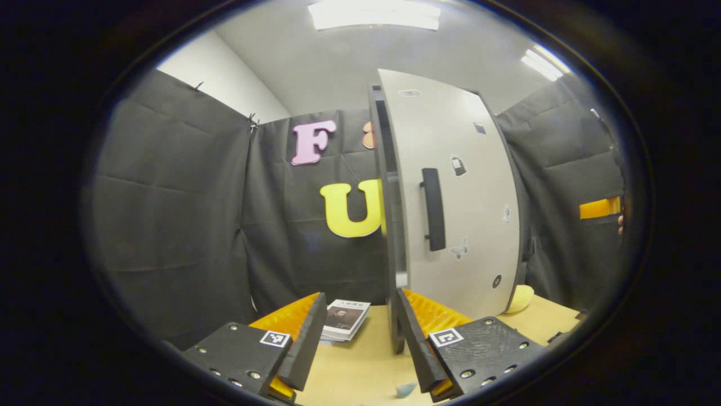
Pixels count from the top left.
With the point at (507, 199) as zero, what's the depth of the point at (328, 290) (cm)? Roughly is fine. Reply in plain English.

It's 57 cm deeper.

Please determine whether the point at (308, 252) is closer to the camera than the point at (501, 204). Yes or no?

No.

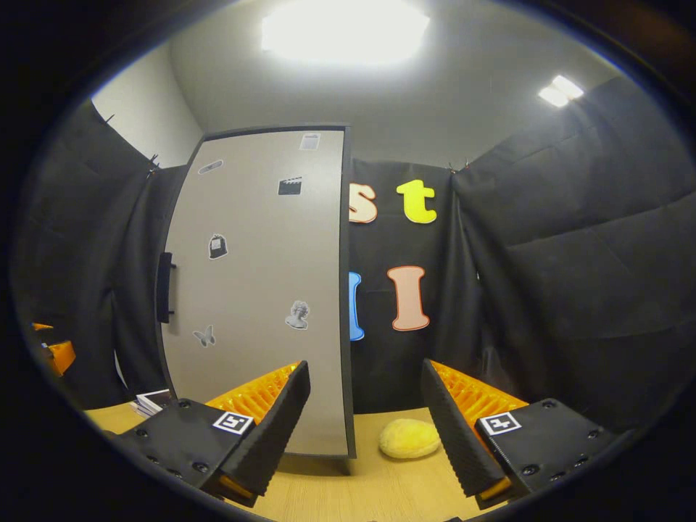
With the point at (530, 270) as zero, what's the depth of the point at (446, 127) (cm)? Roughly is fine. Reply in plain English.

It's 103 cm deeper.

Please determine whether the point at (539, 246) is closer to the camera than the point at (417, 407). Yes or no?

Yes.

